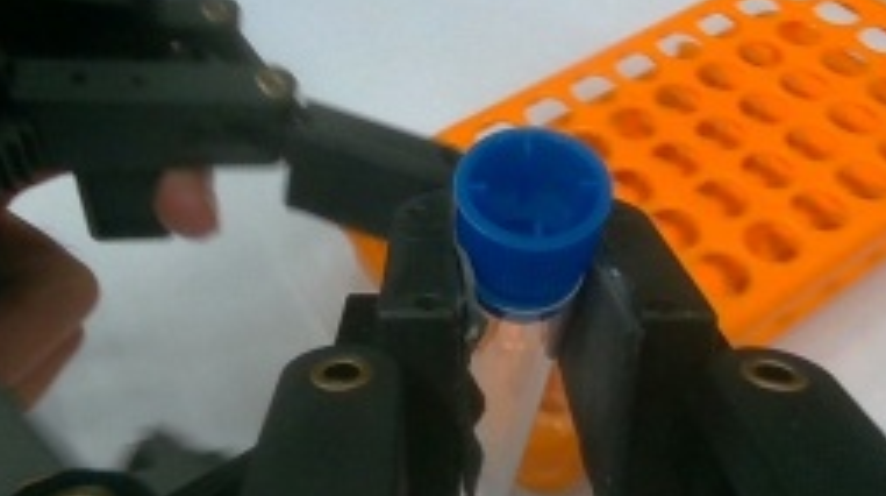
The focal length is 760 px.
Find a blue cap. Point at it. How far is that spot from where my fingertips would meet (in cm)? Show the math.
Where the fingertips would meet: at (498, 259), depth: about 11.2 cm
Blue cap: at (535, 270), depth: about 8.1 cm
Ahead = object depth - fingertip depth = 8.1 - 11.2 = -3.1 cm
Right of the fingertips: about 0.1 cm
Down from the fingertips: about -0.1 cm
Total distance = sqrt(ahead^2 + right^2 + down^2) = sqrt((-3.1)^2 + 0.1^2 + (-0.1)^2) = 3.1 cm
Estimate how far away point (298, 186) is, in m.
0.15
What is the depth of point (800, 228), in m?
0.25
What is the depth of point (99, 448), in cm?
26.9
